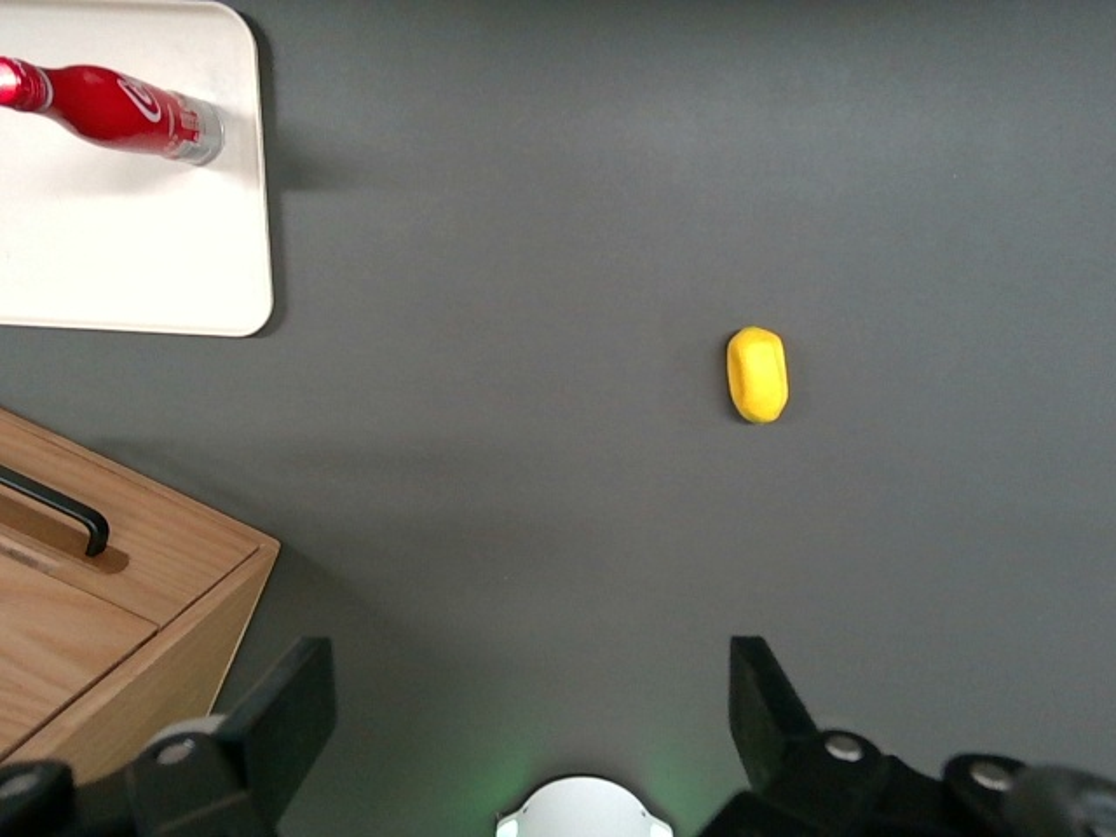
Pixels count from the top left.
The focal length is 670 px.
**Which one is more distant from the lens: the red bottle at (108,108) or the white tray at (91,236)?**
The white tray.

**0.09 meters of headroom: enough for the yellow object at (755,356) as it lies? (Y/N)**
Y.

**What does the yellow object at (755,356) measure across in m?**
0.045 meters.

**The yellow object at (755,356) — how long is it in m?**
0.080 meters.

